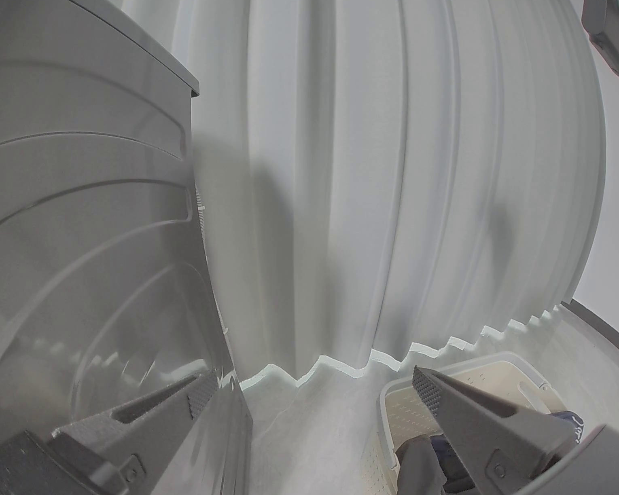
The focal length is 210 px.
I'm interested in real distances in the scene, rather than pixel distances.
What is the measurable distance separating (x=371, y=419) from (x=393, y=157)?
75.2cm

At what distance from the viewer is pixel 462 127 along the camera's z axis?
1.703 feet

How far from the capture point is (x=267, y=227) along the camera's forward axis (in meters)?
0.519

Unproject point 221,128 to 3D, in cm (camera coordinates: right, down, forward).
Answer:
(-19.6, -26.9, 42.1)

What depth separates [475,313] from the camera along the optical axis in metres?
0.729

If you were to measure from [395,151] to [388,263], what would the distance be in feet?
0.940

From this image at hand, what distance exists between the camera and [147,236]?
0.175 metres

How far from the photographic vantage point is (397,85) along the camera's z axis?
399 millimetres

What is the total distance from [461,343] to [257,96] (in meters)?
1.196

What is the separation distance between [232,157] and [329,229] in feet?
1.029

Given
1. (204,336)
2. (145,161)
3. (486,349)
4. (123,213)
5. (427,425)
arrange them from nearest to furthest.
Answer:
(123,213), (145,161), (204,336), (427,425), (486,349)

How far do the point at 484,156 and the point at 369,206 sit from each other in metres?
0.431

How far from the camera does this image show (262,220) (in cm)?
52.1

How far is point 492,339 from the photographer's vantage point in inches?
30.88

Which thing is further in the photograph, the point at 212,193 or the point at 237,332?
the point at 237,332

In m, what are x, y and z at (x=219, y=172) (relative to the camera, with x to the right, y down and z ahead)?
(-0.203, -0.173, 0.444)

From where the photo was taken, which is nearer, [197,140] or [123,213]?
[123,213]

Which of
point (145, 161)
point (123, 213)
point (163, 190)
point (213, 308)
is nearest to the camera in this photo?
point (123, 213)

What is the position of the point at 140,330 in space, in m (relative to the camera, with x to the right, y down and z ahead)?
(-0.152, 0.071, 0.148)

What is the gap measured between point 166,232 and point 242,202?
0.303m

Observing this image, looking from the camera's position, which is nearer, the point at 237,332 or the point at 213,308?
the point at 213,308

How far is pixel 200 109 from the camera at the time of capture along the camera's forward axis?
0.377 meters

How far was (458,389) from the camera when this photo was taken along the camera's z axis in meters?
0.062
